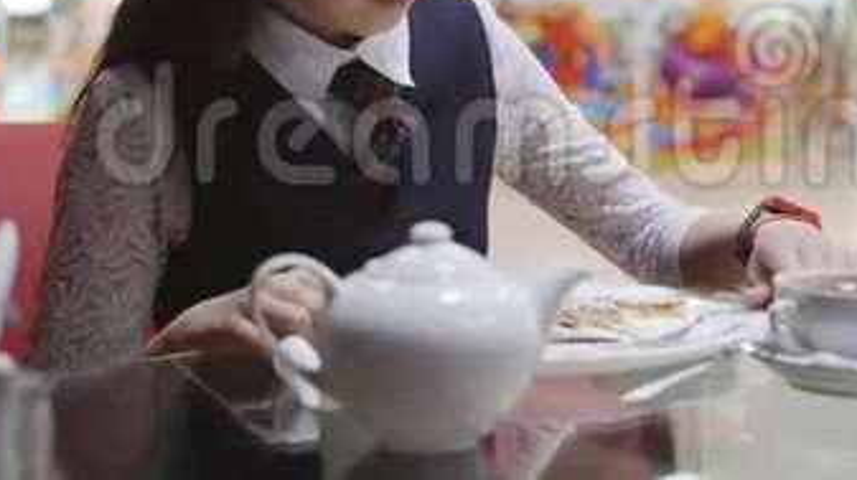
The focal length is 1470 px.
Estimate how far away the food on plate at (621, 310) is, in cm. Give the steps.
Edge pixels: (559, 312), (685, 312)
True size ≈ 9.7 cm
Apparent size = 685 - 559 = 126 px
Depth = focal length · true size / apparent size = 1470 · 9.7 / 126 = 113.2 cm
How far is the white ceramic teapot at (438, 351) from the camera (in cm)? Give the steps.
Edge pixels: (255, 276), (584, 274)
True size ≈ 16.7 cm
Apparent size = √((584 - 255)² + (276 - 274)²) = 329 px
Depth = focal length · true size / apparent size = 1470 · 16.7 / 329 = 74.6 cm
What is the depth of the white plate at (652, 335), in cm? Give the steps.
Edge pixels: (553, 326), (761, 333)
True size ≈ 14.9 cm
Apparent size = √((761 - 553)² + (333 - 326)²) = 208 px
Depth = focal length · true size / apparent size = 1470 · 14.9 / 208 = 105.3 cm
